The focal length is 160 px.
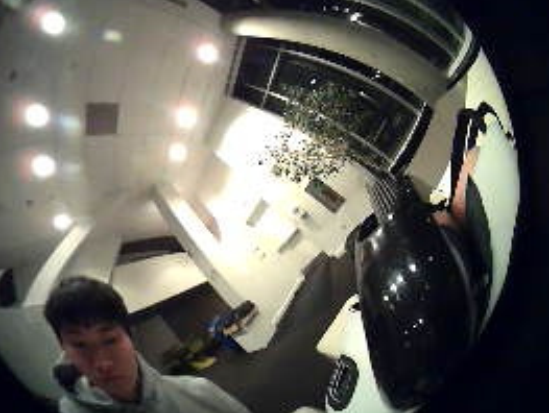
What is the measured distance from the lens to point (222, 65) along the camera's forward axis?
254.7 centimetres

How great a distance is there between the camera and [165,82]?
6.422 feet

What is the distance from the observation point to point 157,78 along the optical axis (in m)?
1.782

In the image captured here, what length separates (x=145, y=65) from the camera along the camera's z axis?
1.452 meters

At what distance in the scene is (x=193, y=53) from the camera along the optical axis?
190.5 cm

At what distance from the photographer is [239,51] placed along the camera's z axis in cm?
248.7
